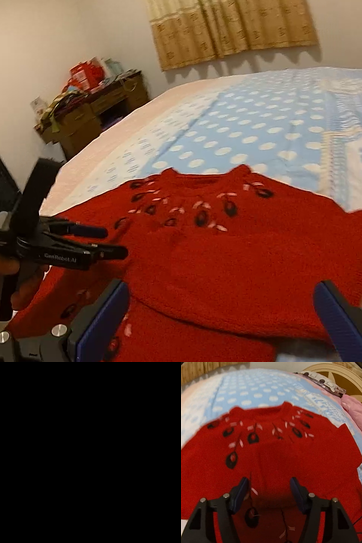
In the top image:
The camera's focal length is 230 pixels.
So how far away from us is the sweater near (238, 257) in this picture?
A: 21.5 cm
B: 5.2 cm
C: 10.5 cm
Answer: A
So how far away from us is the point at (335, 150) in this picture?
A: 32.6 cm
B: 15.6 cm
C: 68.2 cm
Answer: A
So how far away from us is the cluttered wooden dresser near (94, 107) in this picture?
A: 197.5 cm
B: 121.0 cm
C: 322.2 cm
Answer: A
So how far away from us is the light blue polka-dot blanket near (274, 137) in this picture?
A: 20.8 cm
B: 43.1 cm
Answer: B
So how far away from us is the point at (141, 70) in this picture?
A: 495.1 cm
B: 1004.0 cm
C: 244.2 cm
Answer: C
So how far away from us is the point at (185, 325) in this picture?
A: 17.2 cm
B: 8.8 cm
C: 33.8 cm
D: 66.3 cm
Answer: A
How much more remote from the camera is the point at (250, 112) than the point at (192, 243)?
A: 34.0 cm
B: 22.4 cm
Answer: A
